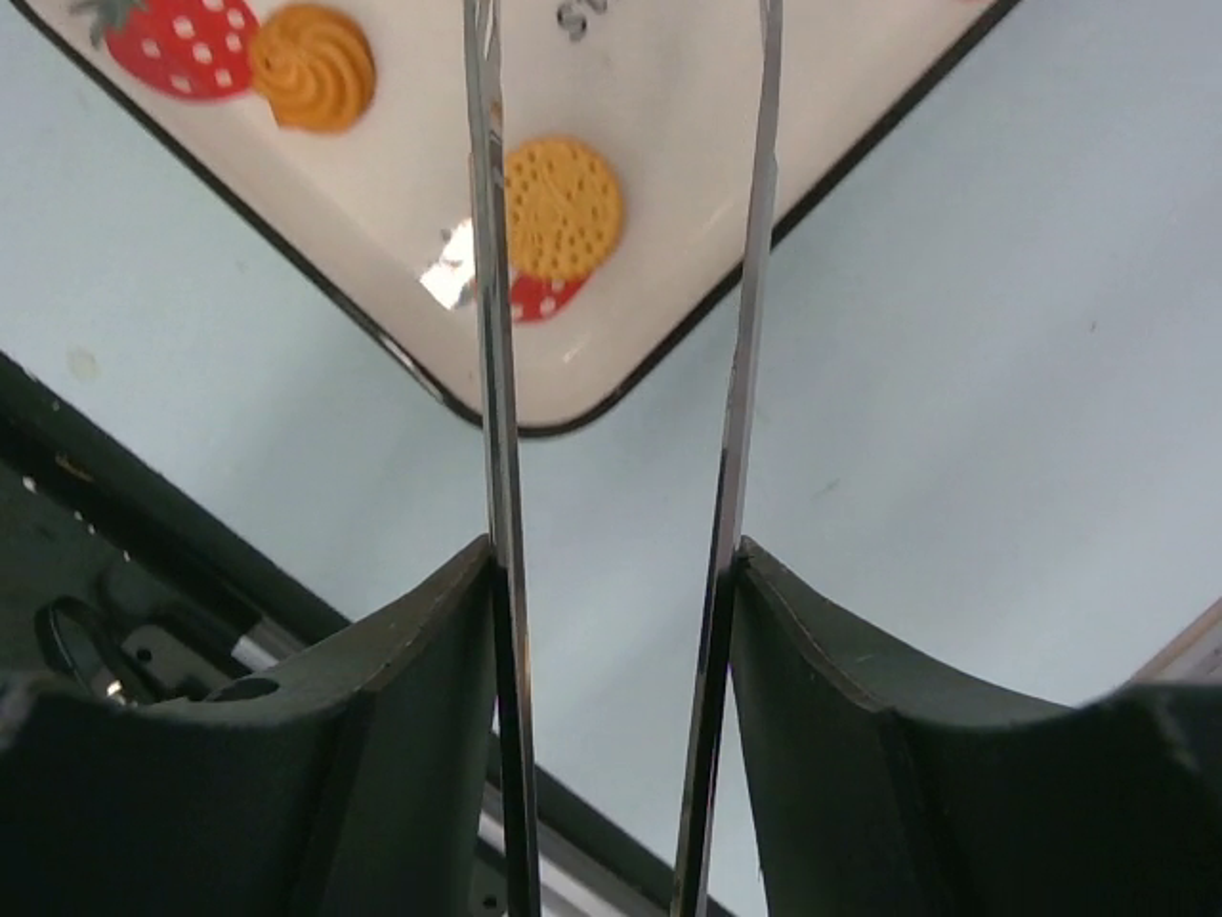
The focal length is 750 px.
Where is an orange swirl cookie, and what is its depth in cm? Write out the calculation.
Position in the image: (312, 58)
Endpoints: (252, 67), (373, 67)
Apparent size = 373 - 252 = 121 px
True size ≈ 3.8 cm
Distance = focal length * true size / apparent size = 750 * 3.8 / 121 = 23.6 cm
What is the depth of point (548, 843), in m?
0.340
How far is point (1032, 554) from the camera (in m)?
0.311
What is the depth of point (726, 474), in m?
0.298
